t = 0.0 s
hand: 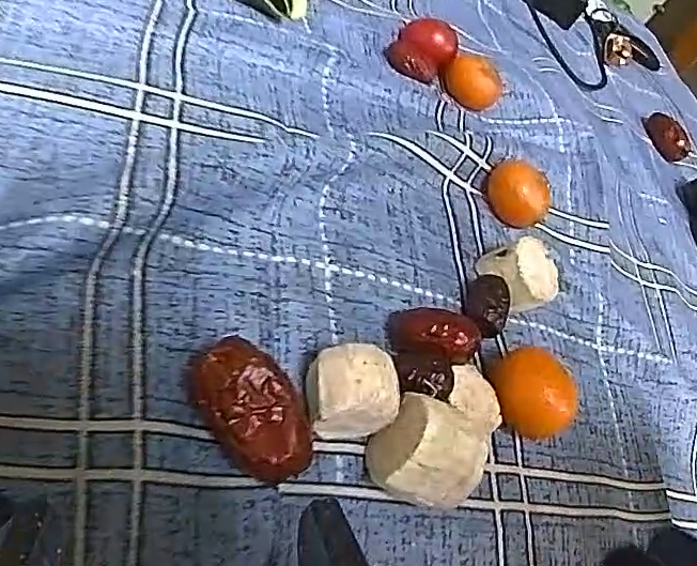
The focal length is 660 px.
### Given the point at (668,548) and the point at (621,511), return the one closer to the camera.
point at (668,548)

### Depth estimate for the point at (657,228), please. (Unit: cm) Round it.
42

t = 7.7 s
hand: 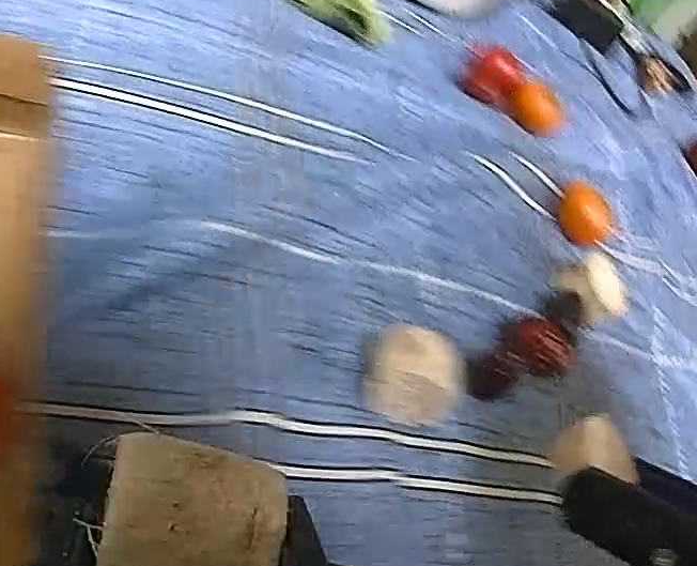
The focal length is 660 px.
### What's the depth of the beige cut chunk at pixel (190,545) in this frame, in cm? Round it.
10

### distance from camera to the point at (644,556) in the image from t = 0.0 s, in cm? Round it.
19

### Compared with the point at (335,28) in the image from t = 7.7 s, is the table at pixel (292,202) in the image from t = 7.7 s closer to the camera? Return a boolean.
True

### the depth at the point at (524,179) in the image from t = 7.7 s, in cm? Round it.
35

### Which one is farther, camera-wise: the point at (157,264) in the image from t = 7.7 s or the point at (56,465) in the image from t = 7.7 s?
point at (157,264) in the image from t = 7.7 s

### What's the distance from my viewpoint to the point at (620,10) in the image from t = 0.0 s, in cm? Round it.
67

